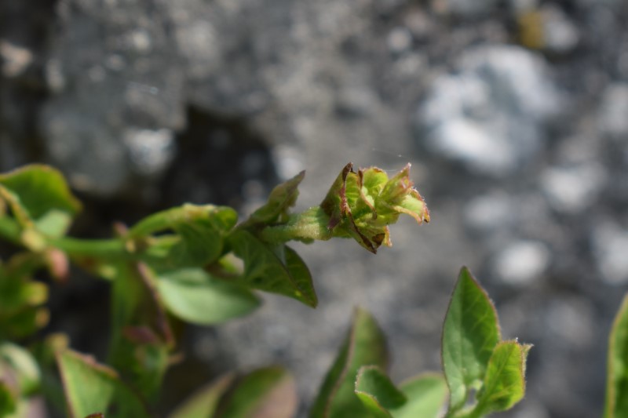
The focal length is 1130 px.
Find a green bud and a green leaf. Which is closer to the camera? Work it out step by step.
Green bud: at (371, 205), depth ≈ 13.2 cm
Green leaf: at (467, 338), depth ≈ 15.3 cm
Depths: 13.2 < 15.3
Closer: green bud
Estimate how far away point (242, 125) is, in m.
0.213
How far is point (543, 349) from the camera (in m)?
0.230
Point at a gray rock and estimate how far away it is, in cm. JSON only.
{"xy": [490, 110], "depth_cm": 22.9}
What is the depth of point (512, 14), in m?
0.230
